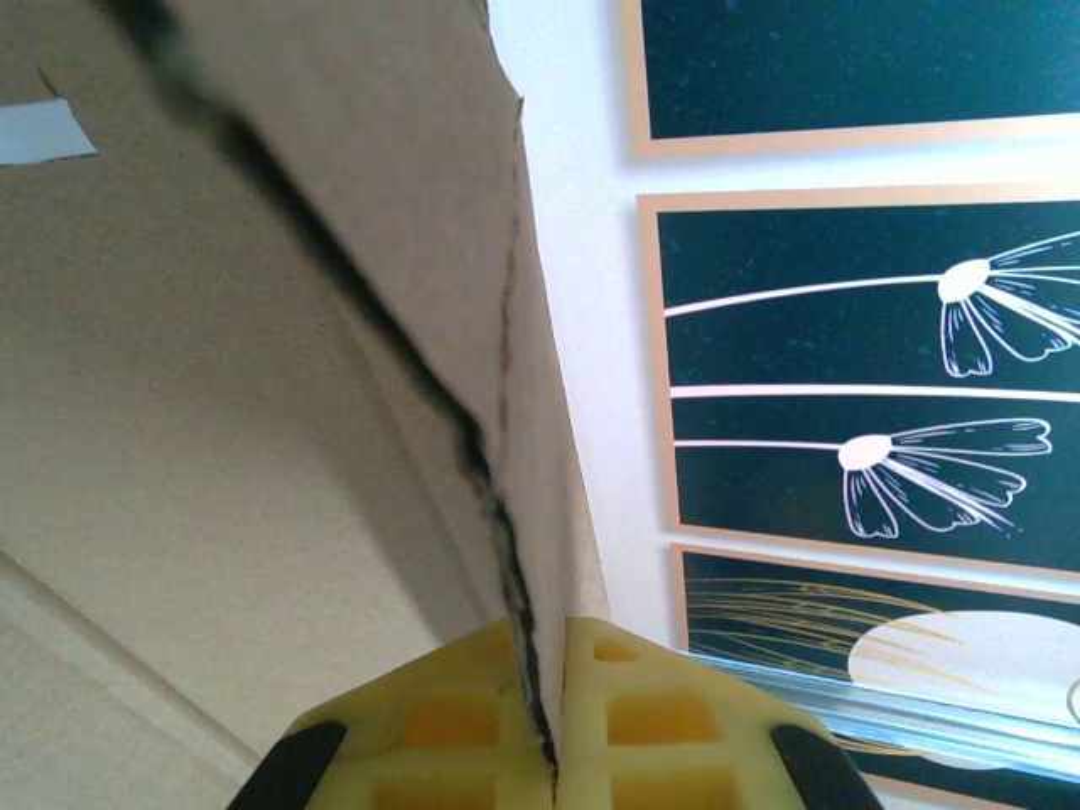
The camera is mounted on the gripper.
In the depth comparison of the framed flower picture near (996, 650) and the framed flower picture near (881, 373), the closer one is the framed flower picture near (881, 373).
